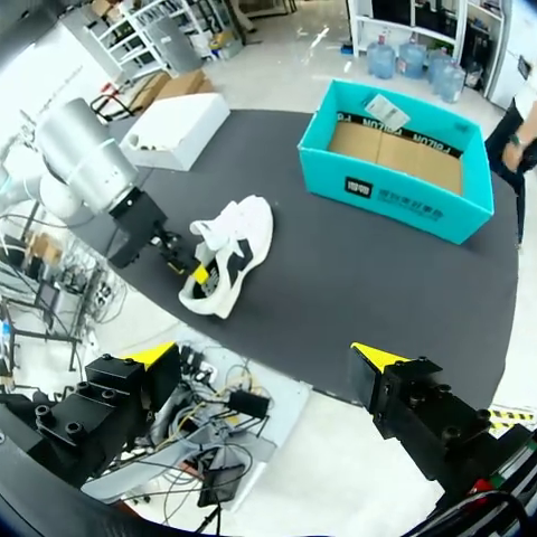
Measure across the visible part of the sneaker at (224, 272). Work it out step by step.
True size ≈ 24.6 cm
Opposite edges: (217, 316), (236, 203)
Size in pixels = √((236 - 217)² + (316 - 203)²) = 115 px
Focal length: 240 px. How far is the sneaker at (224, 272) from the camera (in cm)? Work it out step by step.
Distance from the camera = focal length · true size / size in pixels = 240 · 24.6 / 115 = 51.3 cm
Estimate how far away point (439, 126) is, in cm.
41.1
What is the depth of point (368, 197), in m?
0.453
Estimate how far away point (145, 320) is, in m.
1.462
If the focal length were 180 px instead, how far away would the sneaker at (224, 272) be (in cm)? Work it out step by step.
Distance from the camera = focal length · true size / size in pixels = 180 · 24.6 / 115 = 38.5 cm
